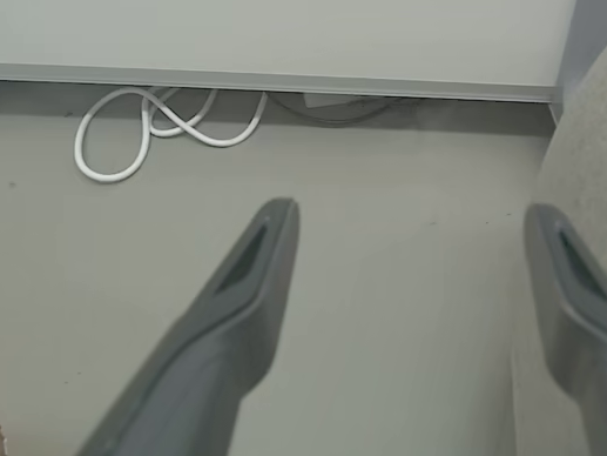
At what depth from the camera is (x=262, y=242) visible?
97 millimetres

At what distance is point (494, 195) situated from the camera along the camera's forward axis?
57.2cm

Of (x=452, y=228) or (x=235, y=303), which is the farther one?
(x=452, y=228)

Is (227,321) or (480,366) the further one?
(480,366)

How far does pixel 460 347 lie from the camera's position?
0.464 meters

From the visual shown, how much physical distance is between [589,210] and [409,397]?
27.9cm

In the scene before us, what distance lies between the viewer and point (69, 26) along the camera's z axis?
0.606 meters

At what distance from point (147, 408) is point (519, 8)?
0.536 m

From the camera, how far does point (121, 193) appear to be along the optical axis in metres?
0.623

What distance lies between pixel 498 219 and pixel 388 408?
0.738 feet

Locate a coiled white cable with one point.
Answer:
[162, 128]

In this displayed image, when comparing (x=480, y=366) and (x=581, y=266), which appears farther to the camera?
(x=480, y=366)

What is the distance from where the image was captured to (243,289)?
87 mm

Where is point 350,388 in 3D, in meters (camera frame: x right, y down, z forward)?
(0.037, 0.123, 0.453)

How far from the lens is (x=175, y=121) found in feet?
2.239

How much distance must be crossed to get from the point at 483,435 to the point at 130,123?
513mm

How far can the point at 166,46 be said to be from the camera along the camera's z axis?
60.4 cm

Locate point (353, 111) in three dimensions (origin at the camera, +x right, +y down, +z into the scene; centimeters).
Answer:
(5.9, -13.9, 67.6)
